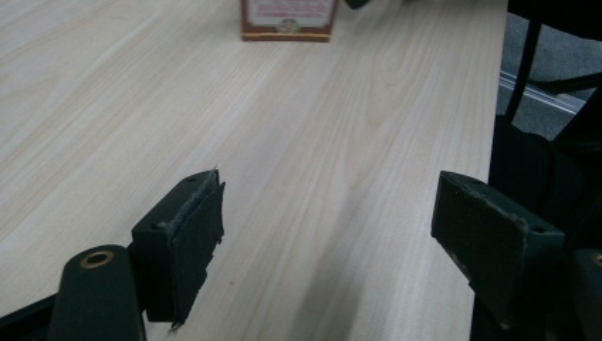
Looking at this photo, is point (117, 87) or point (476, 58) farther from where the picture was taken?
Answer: point (476, 58)
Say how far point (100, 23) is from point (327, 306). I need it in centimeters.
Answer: 21.2
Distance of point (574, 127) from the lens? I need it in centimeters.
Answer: 36.0
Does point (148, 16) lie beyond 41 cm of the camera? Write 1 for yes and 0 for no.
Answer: 0
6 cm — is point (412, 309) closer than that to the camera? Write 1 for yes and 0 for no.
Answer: 0
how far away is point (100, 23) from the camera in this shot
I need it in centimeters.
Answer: 19.2
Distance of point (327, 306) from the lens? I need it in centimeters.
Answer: 12.8
